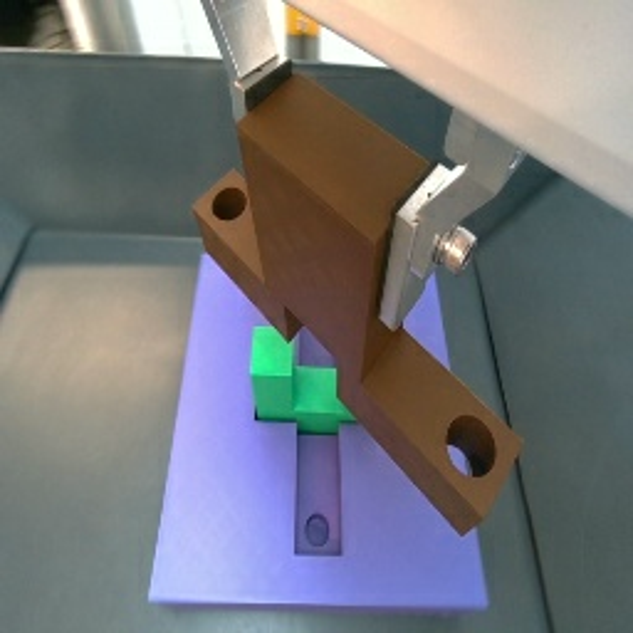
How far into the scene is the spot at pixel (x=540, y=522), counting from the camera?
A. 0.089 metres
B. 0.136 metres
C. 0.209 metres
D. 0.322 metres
D
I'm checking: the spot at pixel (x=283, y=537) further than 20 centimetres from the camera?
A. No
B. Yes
B
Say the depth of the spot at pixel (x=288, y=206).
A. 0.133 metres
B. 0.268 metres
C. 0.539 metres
A
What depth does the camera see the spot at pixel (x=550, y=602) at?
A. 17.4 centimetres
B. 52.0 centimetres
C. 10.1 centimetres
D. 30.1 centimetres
D
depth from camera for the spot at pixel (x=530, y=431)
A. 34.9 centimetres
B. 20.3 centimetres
A
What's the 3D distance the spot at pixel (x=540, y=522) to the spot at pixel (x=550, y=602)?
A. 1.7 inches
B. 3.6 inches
A
